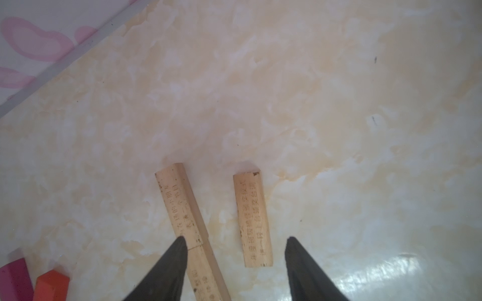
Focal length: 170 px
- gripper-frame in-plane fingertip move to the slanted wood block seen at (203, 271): left 1.1 in, down 2.8 in
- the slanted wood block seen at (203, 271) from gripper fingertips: 3.2 in
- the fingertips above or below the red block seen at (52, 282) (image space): above
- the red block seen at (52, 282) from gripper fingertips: 9.7 in
